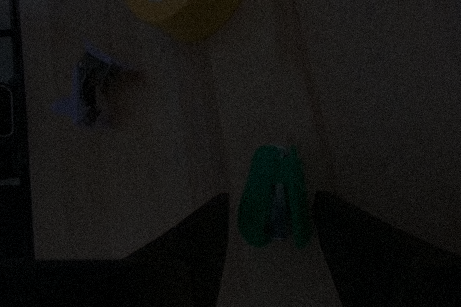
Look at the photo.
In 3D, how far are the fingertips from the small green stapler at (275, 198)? 1.0 centimetres.
